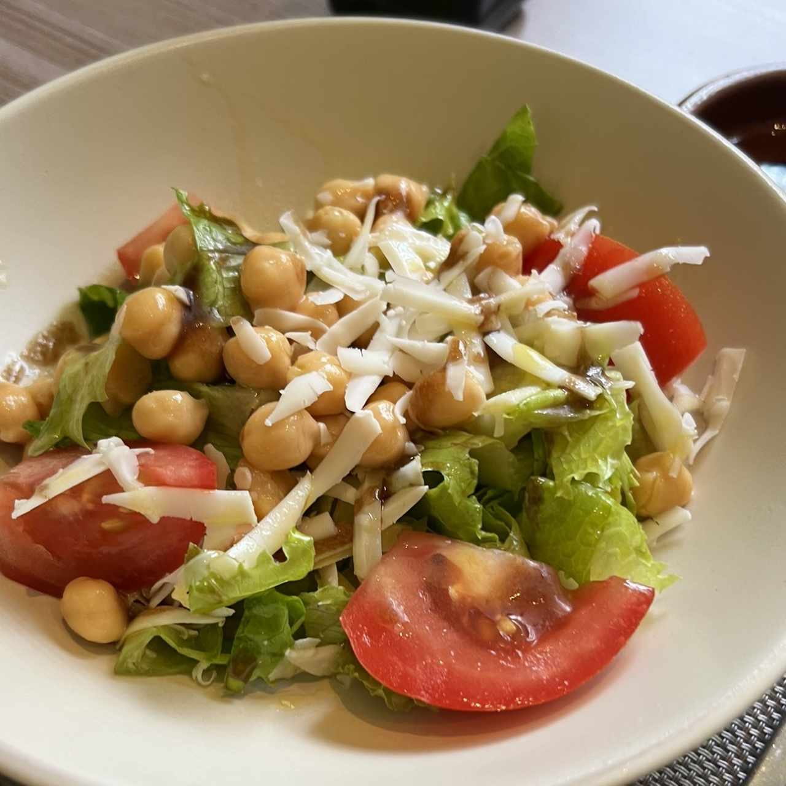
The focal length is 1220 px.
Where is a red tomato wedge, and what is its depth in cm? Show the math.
Location: (485, 626)
Opposite edges: (341, 617), (631, 634)
Size in the image = √((631 - 341)² + (634 - 617)²) = 290 px
Physical size ≈ 5.4 cm
Depth = focal length × physical size / size in the image = 1220 × 5.4 / 290 = 22.7 cm
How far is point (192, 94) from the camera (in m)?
0.300
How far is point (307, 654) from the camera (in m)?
0.229
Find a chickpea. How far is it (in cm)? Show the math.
Location: (126, 379)
Opposite edges: (114, 417), (136, 350)
Size in the image = √((136 - 114)² + (417 - 350)²) = 71 px
Physical size ≈ 1.4 cm
Depth = focal length × physical size / size in the image = 1220 × 1.4 / 71 = 24.1 cm
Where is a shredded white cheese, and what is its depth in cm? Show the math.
Location: (80, 474)
Opposite edges: (11, 514), (149, 448)
Size in the image = √((149 - 11)² + (514 - 448)²) = 153 px
Physical size ≈ 2.9 cm
Depth = focal length × physical size / size in the image = 1220 × 2.9 / 153 = 23.1 cm
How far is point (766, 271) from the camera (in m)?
0.270
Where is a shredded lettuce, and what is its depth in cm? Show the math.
Location: (588, 536)
Opposite edges: (527, 501), (673, 581)
Size in the image = √((673 - 527)² + (581 - 501)²) = 166 px
Physical size ≈ 3.3 cm
Depth = focal length × physical size / size in the image = 1220 × 3.3 / 166 = 24.3 cm
